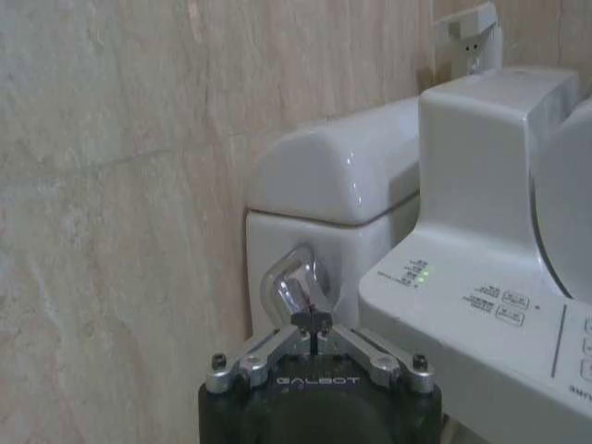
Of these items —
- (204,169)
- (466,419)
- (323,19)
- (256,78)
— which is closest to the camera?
(466,419)

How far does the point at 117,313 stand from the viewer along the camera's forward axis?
0.248m

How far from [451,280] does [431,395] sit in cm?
7.9

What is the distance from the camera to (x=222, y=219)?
1.072 feet

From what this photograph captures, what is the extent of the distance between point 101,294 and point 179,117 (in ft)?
0.456

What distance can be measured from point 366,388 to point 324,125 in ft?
0.645

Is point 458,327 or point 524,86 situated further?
point 524,86

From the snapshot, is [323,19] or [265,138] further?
[323,19]

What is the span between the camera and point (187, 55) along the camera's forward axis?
0.301 meters

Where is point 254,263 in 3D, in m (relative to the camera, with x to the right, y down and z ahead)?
(-0.048, 0.030, 0.333)

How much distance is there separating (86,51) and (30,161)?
78 millimetres

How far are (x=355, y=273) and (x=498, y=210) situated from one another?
105 millimetres

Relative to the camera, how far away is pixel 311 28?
43.8 cm

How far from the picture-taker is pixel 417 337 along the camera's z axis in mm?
154

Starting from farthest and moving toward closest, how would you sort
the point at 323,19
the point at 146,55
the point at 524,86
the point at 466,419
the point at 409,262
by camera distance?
the point at 323,19 → the point at 146,55 → the point at 524,86 → the point at 409,262 → the point at 466,419

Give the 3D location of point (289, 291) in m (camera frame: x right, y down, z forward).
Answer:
(-0.006, 0.036, 0.223)

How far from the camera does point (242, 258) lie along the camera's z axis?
0.351 meters

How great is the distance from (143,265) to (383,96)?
1.622 ft

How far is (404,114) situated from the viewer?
0.319 metres

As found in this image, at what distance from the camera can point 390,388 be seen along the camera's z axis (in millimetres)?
118

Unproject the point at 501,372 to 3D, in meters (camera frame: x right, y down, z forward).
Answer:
(0.088, 0.047, 0.128)

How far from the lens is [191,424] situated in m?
0.288

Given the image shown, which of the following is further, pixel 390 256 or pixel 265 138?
pixel 265 138
